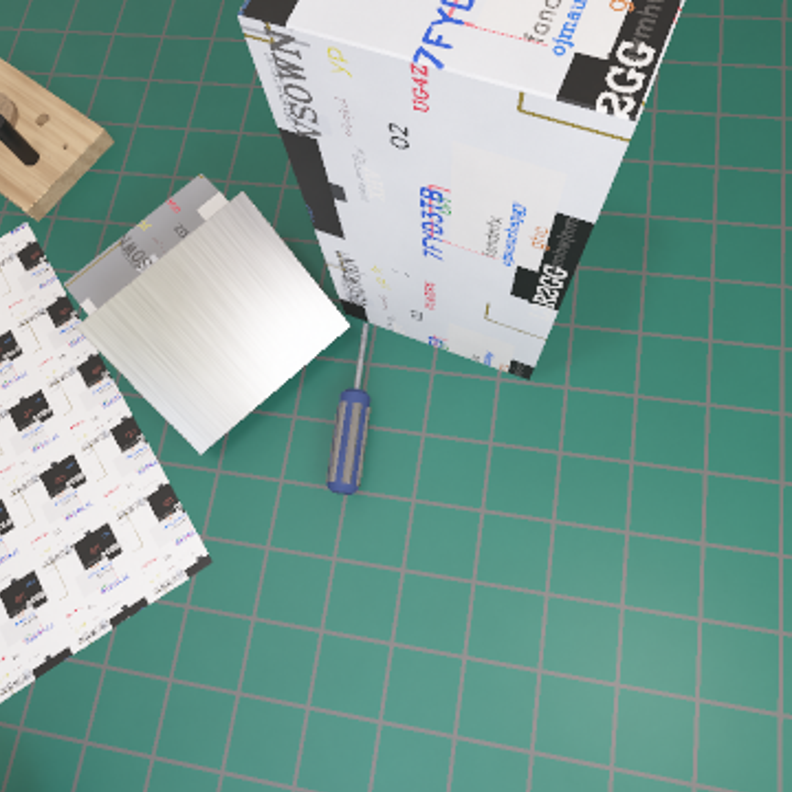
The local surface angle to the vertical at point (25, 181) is 90 degrees.
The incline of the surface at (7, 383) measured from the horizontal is 0 degrees.
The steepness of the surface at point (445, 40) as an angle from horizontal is 0 degrees.
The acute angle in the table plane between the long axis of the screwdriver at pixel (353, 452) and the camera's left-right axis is 83 degrees.
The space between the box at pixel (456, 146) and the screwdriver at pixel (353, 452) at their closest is 5 mm.
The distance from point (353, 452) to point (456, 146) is 198 mm.
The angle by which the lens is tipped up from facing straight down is 18 degrees.
